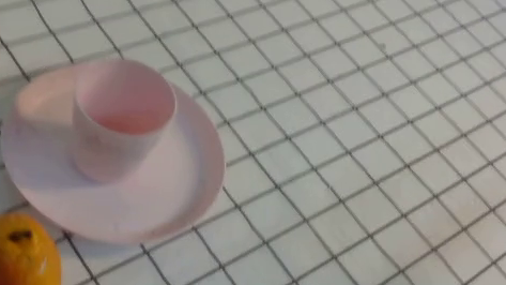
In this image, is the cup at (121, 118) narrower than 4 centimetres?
no
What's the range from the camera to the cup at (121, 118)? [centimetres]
53.4
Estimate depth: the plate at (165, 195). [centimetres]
54.0
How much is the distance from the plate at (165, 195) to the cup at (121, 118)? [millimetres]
73
